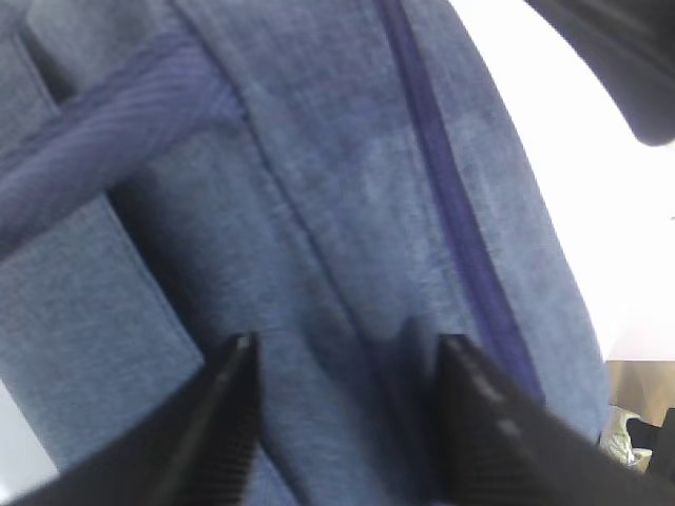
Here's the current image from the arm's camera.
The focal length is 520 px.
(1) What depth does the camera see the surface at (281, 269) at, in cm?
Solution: 11.1 centimetres
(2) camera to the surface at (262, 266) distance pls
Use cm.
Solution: 11.2 centimetres
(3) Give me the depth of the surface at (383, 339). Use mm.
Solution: 115 millimetres
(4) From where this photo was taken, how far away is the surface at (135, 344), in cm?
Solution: 11.8 centimetres
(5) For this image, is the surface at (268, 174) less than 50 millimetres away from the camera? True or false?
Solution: False
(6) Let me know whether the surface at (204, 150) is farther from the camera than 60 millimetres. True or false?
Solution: True
